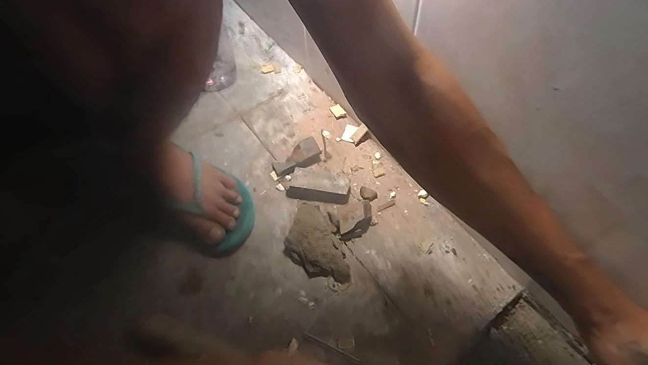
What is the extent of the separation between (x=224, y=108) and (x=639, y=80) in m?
0.569

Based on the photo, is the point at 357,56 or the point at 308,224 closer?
the point at 357,56

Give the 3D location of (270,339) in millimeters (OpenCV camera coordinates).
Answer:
(-63, 185, 376)

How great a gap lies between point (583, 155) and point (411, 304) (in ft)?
0.793

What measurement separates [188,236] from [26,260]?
7.45 inches

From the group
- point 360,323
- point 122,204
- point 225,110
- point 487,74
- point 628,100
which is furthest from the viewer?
point 225,110

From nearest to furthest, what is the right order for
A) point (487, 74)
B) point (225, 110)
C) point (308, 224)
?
point (487, 74) < point (308, 224) < point (225, 110)

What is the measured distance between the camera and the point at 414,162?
0.279 metres

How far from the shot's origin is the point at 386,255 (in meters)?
0.427

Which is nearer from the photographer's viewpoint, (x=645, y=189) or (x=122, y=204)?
(x=645, y=189)

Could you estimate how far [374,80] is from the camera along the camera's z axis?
0.254 metres

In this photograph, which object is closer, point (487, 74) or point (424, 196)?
point (487, 74)

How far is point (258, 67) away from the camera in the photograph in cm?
67.3

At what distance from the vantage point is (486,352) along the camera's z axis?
36.9 cm

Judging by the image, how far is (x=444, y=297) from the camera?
394 millimetres

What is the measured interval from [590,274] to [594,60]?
0.159m

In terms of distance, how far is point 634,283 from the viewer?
0.881 ft

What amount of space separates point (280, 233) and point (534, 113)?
32.7 cm

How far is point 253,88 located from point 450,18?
42.6cm

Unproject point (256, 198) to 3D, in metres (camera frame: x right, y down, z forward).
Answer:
(-0.104, 0.025, 0.486)

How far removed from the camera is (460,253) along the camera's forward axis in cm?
42.4

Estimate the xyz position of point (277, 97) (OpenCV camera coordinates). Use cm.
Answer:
(-9.0, -16.3, 61.4)

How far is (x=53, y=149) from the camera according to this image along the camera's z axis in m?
0.481
